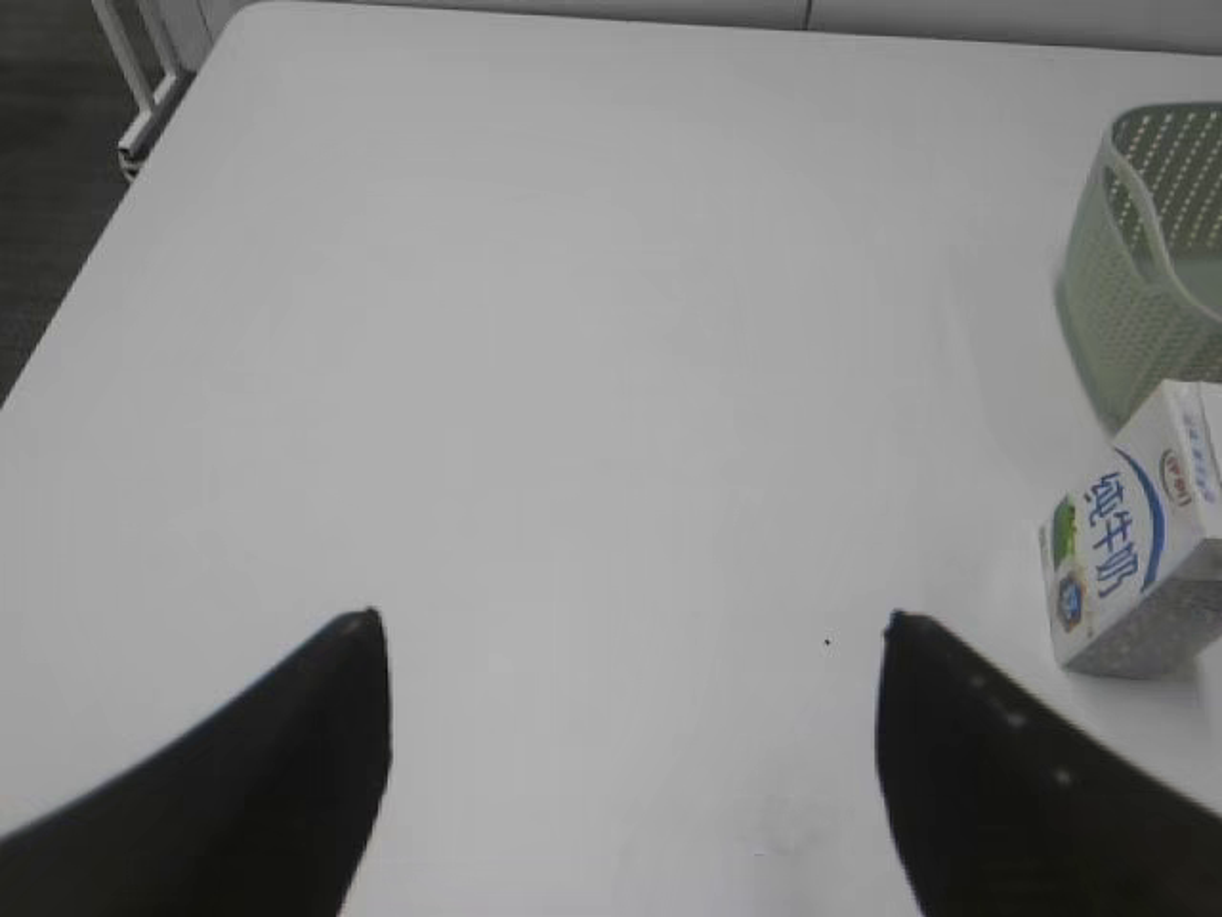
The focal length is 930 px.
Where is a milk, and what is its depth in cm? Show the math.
Location: (1131, 543)
Edges: (1130, 419), (1130, 675)
Size in the image = 675 − 419 = 256 px
True size ≈ 10.0 cm
Depth = focal length × true size ÷ size in the image = 930 × 10.0 ÷ 256 = 36.3 cm
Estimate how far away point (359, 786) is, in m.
0.108
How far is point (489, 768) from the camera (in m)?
0.344
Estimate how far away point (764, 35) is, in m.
0.630
